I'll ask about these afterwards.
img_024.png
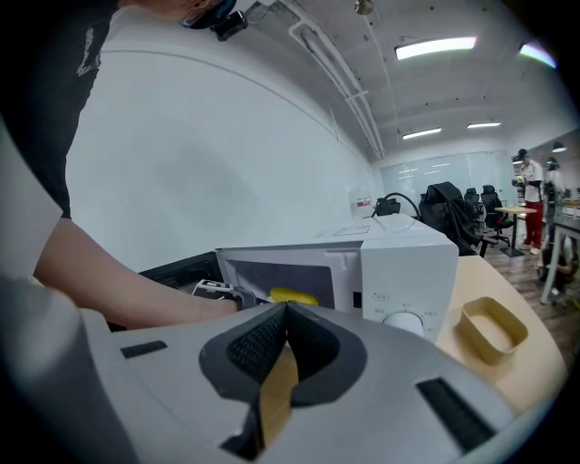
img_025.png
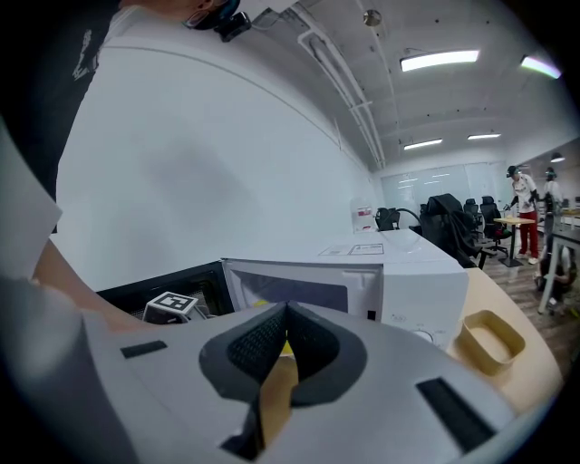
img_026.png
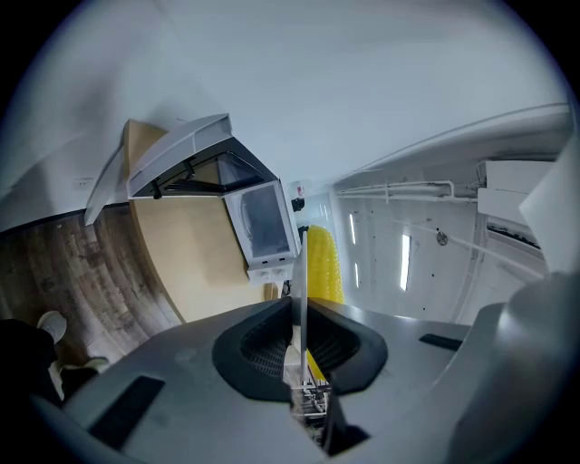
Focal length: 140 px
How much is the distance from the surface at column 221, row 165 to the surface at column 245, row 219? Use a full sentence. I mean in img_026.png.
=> The estimated distance from the surface at column 245, row 219 to the surface at column 221, row 165 is 33.6 centimetres.
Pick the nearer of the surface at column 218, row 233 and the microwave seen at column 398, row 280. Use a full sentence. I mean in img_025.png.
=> The nearer to the camera, of the surface at column 218, row 233 and the microwave seen at column 398, row 280, is the microwave seen at column 398, row 280.
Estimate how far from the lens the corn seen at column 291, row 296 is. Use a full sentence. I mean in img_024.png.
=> The range from the camera to the corn seen at column 291, row 296 is 29.8 centimetres.
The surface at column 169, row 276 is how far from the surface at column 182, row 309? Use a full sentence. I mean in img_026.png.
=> The direct distance between the surface at column 182, row 309 and the surface at column 169, row 276 works out to 7.8 centimetres.
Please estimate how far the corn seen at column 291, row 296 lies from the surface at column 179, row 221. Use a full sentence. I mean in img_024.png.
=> Taking depth into account, the corn seen at column 291, row 296 and the surface at column 179, row 221 are 44.9 centimetres apart.
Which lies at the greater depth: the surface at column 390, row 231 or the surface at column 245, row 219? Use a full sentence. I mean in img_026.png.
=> Between the surface at column 245, row 219 and the surface at column 390, row 231, the one that lies farther from the camera is the surface at column 390, row 231.
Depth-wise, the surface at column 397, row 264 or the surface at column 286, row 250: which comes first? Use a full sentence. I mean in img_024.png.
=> Depth-wise, of the surface at column 397, row 264 and the surface at column 286, row 250, the nearer is the surface at column 397, row 264.
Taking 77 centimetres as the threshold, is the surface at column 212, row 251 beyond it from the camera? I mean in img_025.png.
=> No.
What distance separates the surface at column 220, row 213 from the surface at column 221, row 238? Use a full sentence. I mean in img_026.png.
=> Measured in 3D, the distance from the surface at column 220, row 213 to the surface at column 221, row 238 is 9.1 centimetres.
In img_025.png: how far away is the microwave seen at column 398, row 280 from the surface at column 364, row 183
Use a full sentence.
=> The estimated distance from the microwave seen at column 398, row 280 to the surface at column 364, row 183 is 314.0 centimetres.
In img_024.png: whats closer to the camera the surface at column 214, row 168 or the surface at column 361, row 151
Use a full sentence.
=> Between the surface at column 214, row 168 and the surface at column 361, row 151, the one that comes first in depth is the surface at column 214, row 168.
